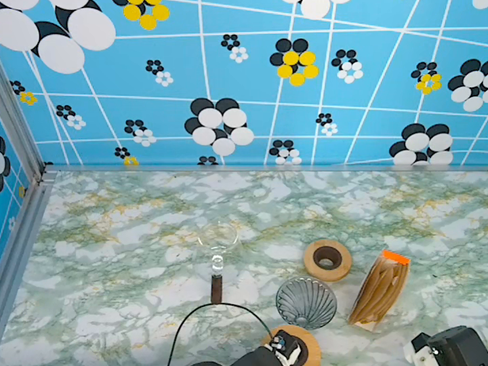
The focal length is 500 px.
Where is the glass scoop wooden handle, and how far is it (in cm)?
(217, 282), 94.5 cm
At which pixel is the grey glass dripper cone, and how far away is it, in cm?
(306, 303), 94.9 cm
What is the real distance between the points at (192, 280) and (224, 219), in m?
0.17
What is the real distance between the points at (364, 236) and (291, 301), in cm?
26.6
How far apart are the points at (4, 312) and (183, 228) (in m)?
0.40
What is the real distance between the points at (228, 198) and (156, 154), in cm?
22.5
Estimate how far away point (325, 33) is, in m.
1.00
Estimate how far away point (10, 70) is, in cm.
105.2
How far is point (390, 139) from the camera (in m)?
1.22
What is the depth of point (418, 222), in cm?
112.5
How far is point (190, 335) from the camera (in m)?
0.95
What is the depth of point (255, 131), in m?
1.19
